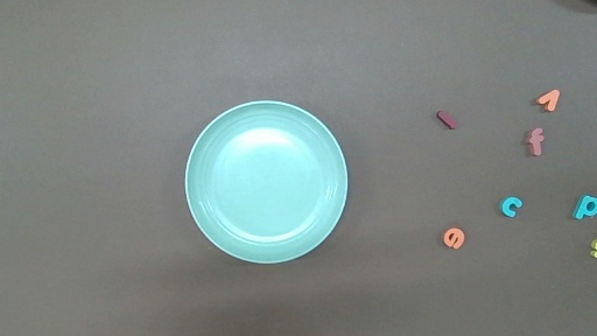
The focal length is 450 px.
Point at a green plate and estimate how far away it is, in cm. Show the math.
Pixel: (265, 183)
Edges: (185, 182), (346, 182)
Size in the image = 346 - 185 = 161 px
Physical size ≈ 19.5 cm
Distance from the camera = focal length * physical size / size in the image = 450 * 19.5 / 161 = 54.5 cm
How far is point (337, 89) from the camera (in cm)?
55.6
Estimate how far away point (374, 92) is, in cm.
55.5
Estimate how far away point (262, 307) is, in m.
0.595
